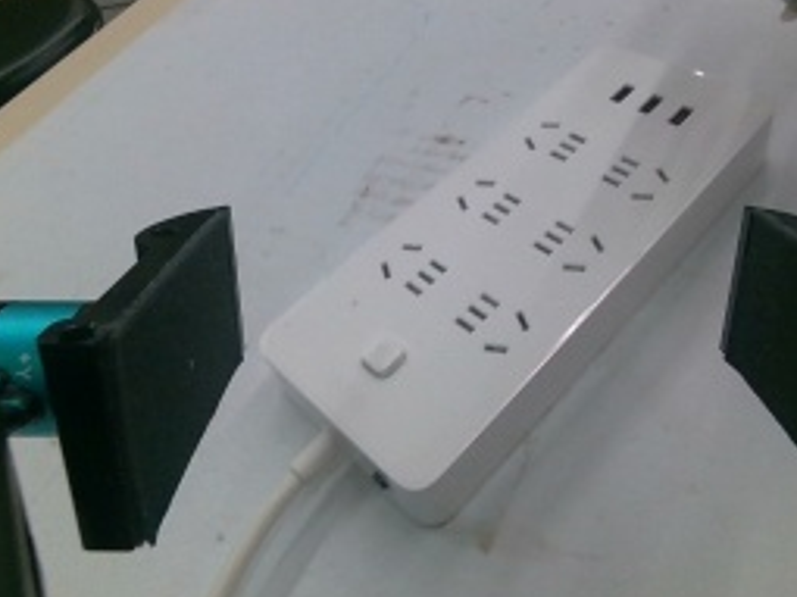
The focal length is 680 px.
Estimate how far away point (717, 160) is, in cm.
26.0
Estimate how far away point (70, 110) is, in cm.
42.5
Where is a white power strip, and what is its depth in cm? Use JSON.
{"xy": [439, 342], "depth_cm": 22.8}
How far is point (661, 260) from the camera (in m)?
0.25
